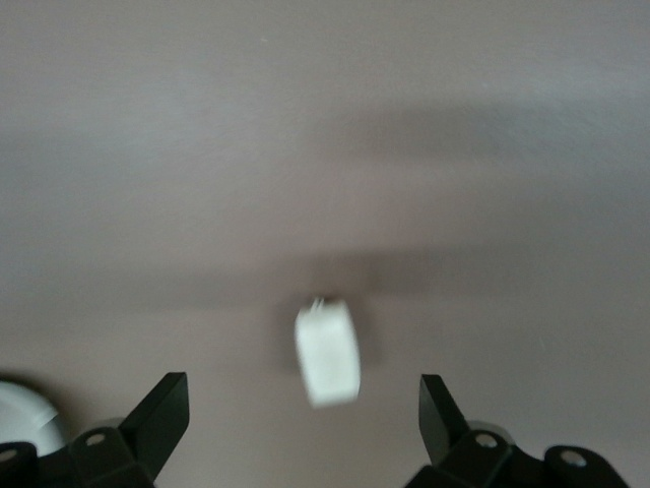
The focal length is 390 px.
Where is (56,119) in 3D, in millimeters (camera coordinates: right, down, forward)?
(-177, -84, 254)

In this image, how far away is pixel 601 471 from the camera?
3.61 inches

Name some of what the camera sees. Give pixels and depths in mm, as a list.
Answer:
- bun (328,351): 261 mm

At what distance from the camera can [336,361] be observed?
0.262 metres

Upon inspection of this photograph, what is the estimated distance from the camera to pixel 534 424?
31.6cm

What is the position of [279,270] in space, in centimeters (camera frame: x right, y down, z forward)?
(-3.5, 1.6, 28.2)

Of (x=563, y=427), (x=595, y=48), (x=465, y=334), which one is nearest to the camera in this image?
(x=595, y=48)

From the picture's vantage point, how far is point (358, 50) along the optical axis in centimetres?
24.1

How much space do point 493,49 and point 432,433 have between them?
224mm

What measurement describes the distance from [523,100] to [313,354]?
212 millimetres

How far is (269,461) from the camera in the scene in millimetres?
330

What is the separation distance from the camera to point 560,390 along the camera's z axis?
0.306 m

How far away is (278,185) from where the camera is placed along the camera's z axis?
10.41 inches

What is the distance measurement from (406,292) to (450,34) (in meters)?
0.170

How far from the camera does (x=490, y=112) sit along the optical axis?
0.250 meters

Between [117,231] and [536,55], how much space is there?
11.74 inches

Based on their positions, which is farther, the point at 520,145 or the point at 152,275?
the point at 152,275
